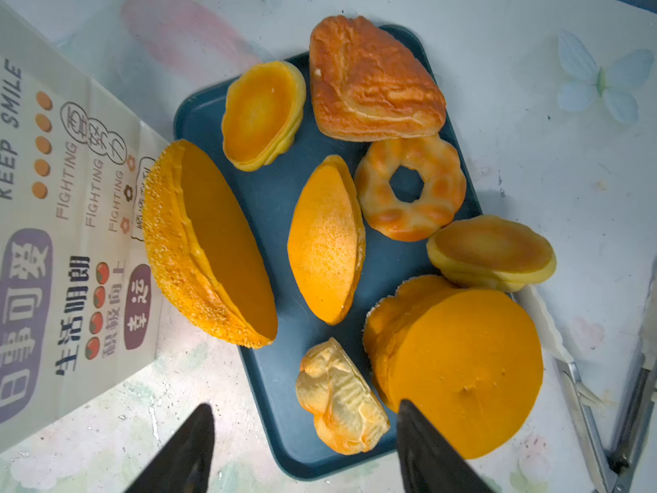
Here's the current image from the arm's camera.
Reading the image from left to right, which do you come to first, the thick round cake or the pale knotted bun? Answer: The pale knotted bun
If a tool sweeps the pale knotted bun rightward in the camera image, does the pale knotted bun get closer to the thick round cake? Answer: Yes
